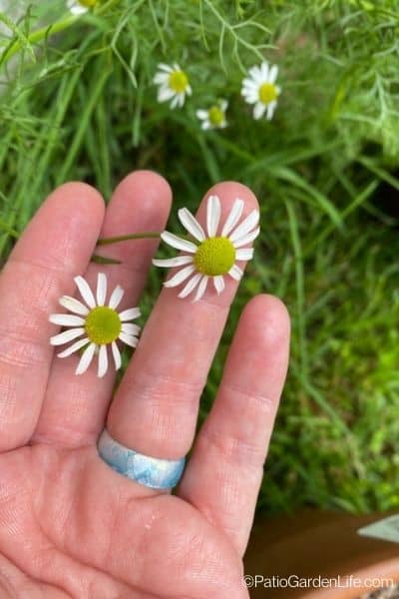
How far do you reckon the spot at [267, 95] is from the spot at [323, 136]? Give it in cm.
4.4cm

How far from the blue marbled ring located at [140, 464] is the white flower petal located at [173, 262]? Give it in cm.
5.2cm

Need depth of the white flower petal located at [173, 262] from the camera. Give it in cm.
25.7cm

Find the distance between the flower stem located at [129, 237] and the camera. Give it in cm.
26.3cm

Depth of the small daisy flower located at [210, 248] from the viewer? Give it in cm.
25.8cm

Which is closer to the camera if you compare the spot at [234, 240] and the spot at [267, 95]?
The spot at [234, 240]

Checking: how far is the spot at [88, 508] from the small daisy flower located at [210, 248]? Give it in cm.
7.1cm

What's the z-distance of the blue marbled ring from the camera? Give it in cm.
26.5cm

